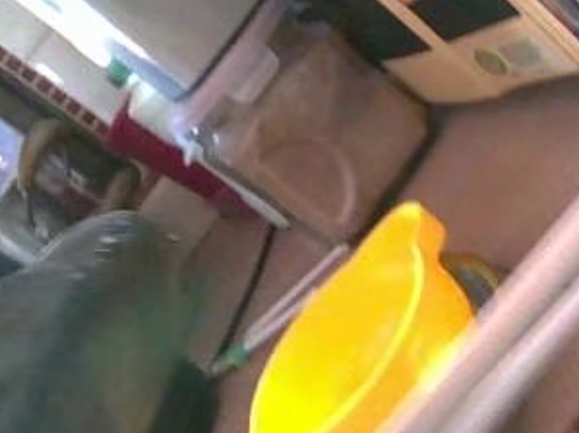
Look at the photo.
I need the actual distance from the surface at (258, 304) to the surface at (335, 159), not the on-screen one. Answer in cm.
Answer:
18.0 centimetres
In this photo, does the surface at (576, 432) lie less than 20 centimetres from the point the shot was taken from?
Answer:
Nope
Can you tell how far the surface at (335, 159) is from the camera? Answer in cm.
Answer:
49.7 centimetres
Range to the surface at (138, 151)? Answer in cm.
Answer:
77.5 centimetres
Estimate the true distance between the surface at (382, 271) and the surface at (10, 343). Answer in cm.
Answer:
29.0 centimetres
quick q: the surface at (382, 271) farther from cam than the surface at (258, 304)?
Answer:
Nope
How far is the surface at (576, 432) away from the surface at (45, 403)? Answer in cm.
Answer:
23.2 centimetres
